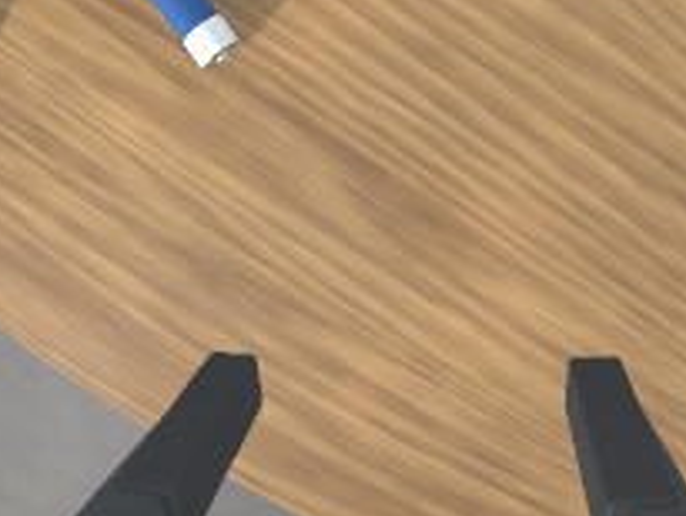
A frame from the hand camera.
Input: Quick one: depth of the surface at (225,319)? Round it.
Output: 9 inches.
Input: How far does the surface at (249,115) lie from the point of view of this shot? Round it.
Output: 8 inches.
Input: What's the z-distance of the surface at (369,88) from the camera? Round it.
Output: 8 inches.
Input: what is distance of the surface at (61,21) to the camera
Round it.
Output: 8 inches.
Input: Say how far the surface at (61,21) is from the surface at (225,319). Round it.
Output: 5 inches.
